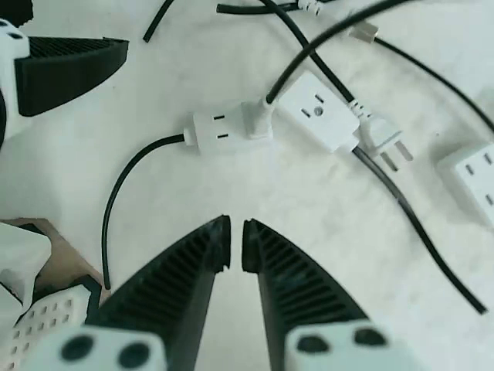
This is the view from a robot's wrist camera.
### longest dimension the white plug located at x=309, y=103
That's around 2.1 in.

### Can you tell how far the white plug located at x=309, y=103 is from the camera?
The white plug located at x=309, y=103 sits about 8.3 in away.

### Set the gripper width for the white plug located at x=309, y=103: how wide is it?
It's about 1.1 in across.

